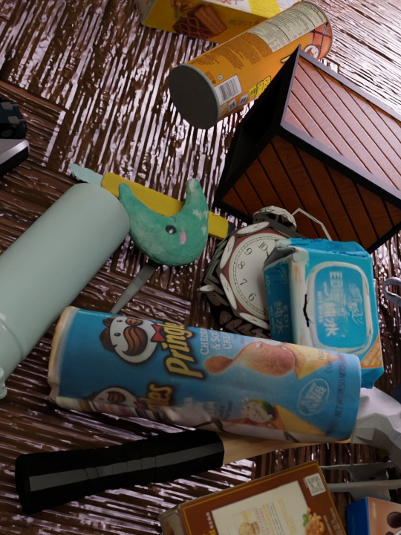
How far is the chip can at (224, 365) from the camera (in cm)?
52.5
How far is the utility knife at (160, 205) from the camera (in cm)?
67.9
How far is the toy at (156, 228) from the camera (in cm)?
64.4
